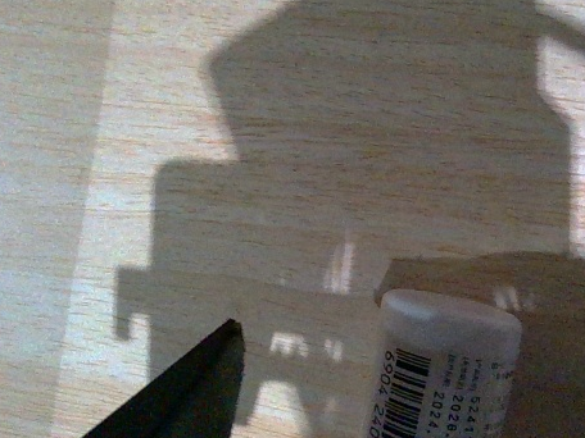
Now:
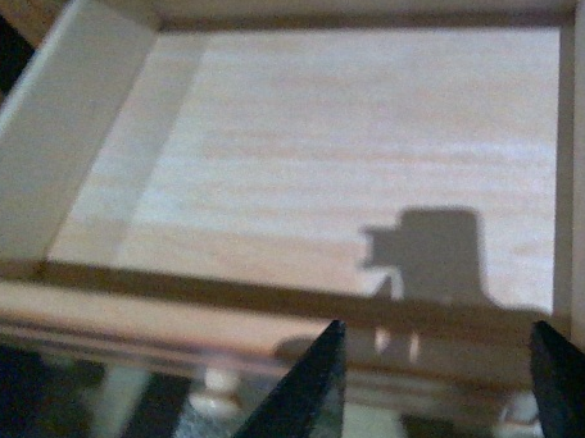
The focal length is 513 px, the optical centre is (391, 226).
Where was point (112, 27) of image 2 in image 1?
out of view
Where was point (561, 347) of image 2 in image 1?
on the gripper
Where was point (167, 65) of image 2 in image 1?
out of view
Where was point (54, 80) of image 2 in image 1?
out of view
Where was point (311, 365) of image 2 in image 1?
on the gripper
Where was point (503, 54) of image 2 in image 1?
out of view
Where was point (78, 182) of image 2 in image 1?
out of view
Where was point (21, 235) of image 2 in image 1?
out of view
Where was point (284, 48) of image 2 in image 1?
out of view
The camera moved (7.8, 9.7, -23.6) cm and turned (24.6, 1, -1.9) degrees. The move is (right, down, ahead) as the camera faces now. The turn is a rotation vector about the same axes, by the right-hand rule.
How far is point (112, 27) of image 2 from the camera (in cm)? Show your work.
Match in image 1: out of view, so can't triangulate
Depth ≈ 37.7 cm
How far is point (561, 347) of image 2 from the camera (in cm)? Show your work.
Match in image 1: it moves with the camera, so can't triangulate
Depth ≈ 8.9 cm
